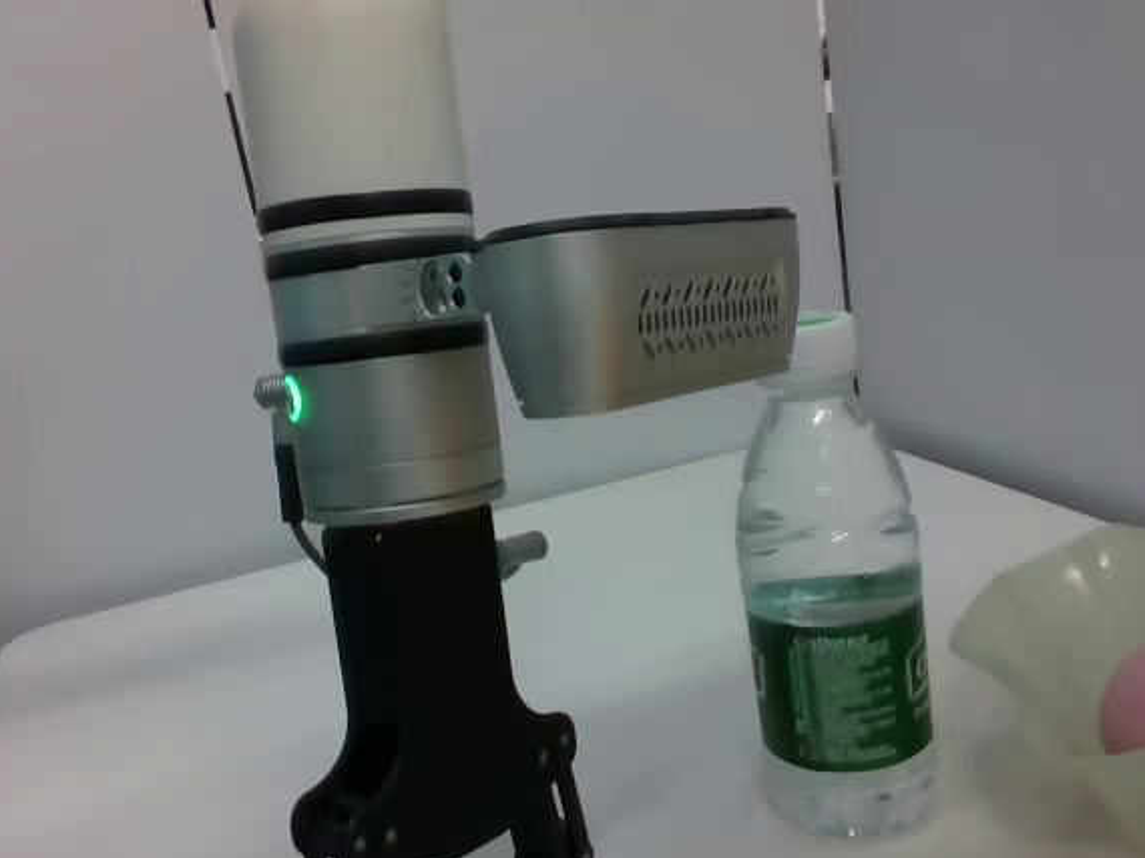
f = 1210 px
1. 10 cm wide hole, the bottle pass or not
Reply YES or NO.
YES
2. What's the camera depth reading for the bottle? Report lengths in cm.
39.0
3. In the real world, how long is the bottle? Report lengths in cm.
17.7
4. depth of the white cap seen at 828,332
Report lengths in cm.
37.9
